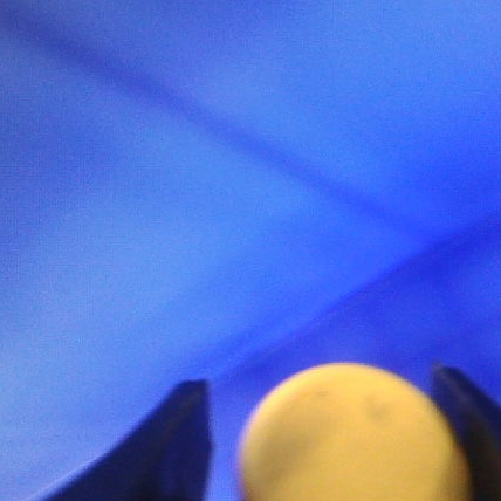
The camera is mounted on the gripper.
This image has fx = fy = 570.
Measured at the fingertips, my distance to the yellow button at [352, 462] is 0.4 in.
